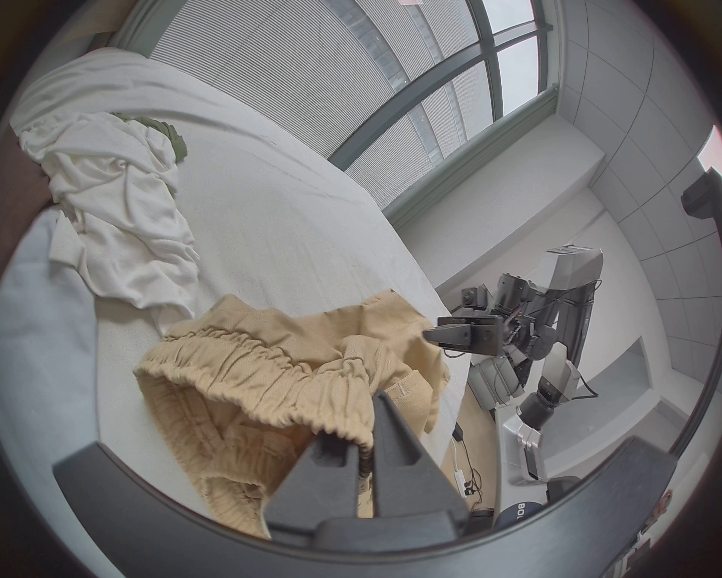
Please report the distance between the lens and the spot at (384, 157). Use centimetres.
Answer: Around 136.5cm.
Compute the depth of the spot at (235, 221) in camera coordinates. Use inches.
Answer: Around 9.5in.
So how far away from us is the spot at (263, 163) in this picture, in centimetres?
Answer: Around 39.5cm.
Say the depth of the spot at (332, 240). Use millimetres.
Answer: Around 449mm.
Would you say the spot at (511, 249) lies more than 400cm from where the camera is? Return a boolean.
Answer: False
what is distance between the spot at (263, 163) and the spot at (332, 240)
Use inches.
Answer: Around 10.4in.
